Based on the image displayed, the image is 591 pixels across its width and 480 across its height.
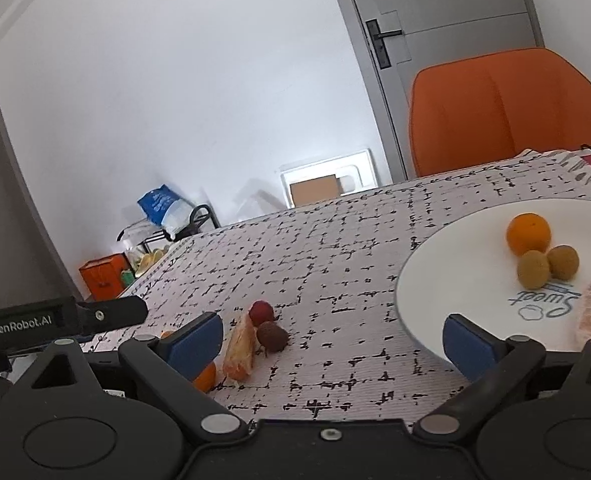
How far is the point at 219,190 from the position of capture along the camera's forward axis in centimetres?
204.4

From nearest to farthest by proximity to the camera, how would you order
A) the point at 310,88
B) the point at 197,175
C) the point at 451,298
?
the point at 451,298, the point at 310,88, the point at 197,175

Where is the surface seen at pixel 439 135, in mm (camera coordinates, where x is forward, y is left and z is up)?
(680, -283, 207)

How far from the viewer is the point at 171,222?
1.95 meters

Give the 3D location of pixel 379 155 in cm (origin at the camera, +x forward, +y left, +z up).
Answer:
(172.9, -39.8, 40.7)

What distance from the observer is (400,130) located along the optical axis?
1.64 meters

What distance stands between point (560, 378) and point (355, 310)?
0.24m

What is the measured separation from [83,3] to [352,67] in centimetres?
174.3

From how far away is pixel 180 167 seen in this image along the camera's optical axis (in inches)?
80.50

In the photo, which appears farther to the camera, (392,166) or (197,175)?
(197,175)

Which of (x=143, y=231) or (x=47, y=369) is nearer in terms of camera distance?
(x=47, y=369)

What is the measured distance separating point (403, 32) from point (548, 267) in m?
1.56

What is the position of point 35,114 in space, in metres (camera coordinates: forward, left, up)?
(2.128, 1.927, 0.878)

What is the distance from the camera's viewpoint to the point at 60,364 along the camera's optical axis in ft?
0.25

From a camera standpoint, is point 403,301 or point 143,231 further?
point 143,231

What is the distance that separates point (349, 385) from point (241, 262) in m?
0.28

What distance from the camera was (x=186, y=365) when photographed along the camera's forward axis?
0.11 m

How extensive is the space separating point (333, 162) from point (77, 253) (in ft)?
7.00

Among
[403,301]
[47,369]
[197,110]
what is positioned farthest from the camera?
[197,110]

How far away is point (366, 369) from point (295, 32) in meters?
1.69

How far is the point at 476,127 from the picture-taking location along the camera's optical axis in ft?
2.27

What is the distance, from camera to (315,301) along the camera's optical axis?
13.40 inches

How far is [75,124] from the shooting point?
207.9 centimetres
